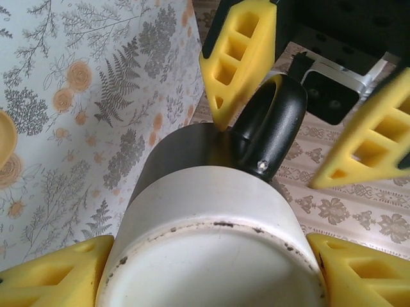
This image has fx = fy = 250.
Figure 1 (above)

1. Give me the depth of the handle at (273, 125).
approx. 3.8 inches
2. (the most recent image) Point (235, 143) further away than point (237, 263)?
yes
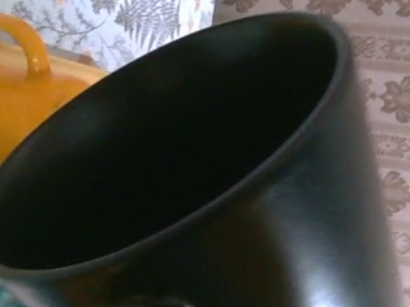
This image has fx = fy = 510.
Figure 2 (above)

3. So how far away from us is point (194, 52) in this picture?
approx. 5.7 inches
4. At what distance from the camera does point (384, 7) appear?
approx. 29.3 inches
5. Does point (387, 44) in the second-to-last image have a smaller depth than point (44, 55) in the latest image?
yes
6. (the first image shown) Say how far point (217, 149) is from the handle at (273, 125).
approx. 0.9 inches
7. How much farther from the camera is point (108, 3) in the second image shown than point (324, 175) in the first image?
15.8 inches
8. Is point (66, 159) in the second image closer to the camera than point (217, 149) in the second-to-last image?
no
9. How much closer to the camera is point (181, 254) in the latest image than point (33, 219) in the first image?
9.7 inches
